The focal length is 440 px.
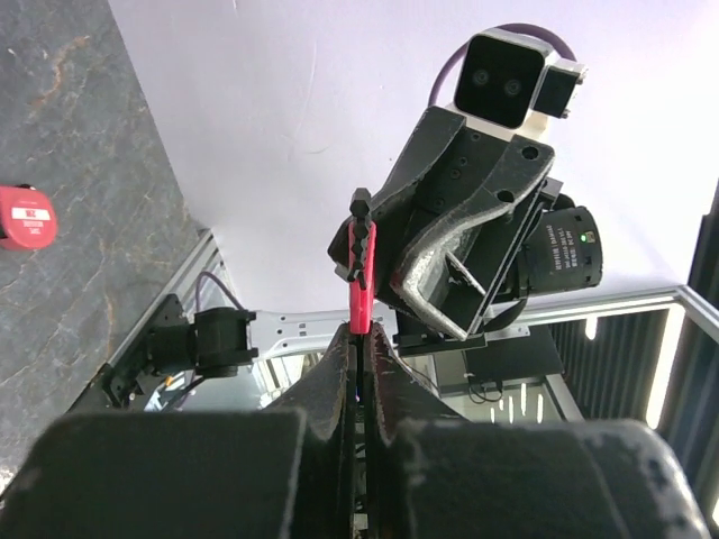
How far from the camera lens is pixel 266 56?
2.253ft

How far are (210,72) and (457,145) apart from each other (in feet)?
1.99

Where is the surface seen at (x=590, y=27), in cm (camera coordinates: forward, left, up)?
(65.8, -33.9, 36.8)

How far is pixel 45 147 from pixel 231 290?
0.48 m

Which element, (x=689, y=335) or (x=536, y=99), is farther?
(x=689, y=335)

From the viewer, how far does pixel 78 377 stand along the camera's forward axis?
46.5 cm

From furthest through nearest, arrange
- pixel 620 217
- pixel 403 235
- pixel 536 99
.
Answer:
pixel 620 217, pixel 536 99, pixel 403 235

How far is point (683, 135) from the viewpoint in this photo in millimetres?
737

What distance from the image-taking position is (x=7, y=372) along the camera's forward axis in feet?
1.26

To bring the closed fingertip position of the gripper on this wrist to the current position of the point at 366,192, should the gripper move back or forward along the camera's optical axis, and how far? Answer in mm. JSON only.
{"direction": "back", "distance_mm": 19}

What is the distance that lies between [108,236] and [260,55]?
14.21 inches

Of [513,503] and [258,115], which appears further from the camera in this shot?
[258,115]

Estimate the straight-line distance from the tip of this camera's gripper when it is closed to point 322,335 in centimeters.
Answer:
43.0

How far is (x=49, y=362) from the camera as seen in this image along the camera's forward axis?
0.43 meters

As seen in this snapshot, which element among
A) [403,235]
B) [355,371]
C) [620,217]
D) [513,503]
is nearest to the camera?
[513,503]

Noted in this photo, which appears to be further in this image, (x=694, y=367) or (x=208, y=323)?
(x=694, y=367)

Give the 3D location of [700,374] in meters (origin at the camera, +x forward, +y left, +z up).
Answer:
(2.132, -1.636, -0.508)

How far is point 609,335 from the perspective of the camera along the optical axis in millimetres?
2871

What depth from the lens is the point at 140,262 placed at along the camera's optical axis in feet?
2.00

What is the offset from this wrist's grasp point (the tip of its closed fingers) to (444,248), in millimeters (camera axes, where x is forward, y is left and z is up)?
(14, -31, 28)

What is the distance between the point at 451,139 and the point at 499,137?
0.127ft

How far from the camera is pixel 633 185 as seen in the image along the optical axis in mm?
780

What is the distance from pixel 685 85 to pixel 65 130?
2.919ft

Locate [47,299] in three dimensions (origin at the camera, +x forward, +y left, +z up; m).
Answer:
(0.440, 0.322, -0.029)

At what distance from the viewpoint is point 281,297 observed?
3.042ft

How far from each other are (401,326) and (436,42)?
440 mm

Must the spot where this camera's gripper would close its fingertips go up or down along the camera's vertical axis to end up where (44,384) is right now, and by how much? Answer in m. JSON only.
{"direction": "down", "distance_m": 0.090}
